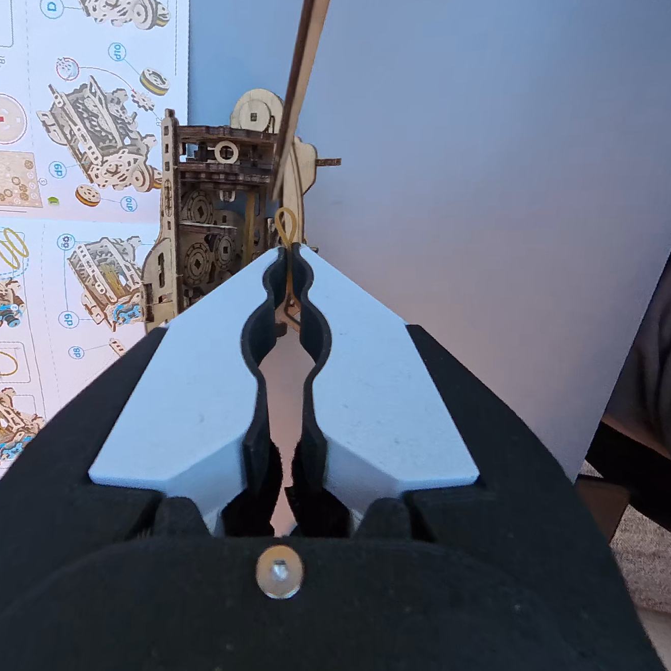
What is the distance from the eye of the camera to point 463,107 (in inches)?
8.32

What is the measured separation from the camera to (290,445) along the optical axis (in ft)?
0.86

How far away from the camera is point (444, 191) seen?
0.23m

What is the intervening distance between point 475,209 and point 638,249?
10.9cm

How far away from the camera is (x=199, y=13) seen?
16.9 cm

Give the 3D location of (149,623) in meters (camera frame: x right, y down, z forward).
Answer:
(-0.021, 0.032, 0.048)

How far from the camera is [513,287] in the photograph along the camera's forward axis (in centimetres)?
25.6

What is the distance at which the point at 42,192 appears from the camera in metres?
0.18

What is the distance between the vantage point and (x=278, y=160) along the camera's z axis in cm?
13.9

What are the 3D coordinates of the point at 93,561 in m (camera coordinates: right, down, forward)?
(-0.031, 0.028, 0.052)

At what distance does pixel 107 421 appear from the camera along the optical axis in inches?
2.85

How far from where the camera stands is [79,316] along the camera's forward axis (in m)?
0.20

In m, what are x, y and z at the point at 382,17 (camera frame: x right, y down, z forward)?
(0.022, -0.158, 0.187)
